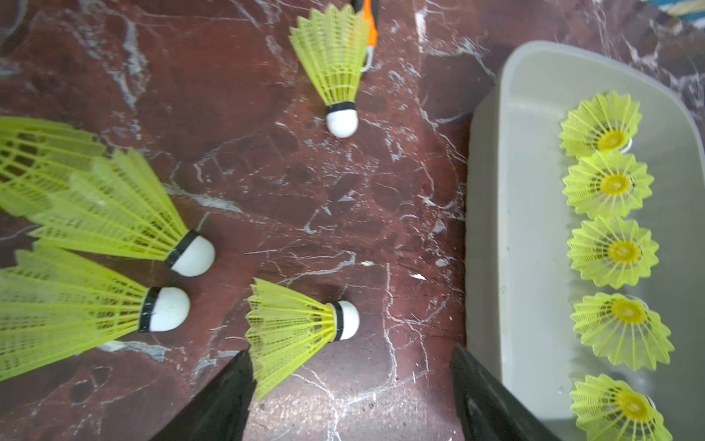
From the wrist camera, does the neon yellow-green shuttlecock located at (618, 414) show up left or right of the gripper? right
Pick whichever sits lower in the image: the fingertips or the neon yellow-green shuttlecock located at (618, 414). the neon yellow-green shuttlecock located at (618, 414)
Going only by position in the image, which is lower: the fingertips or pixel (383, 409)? pixel (383, 409)
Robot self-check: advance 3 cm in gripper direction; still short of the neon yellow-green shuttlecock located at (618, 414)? yes
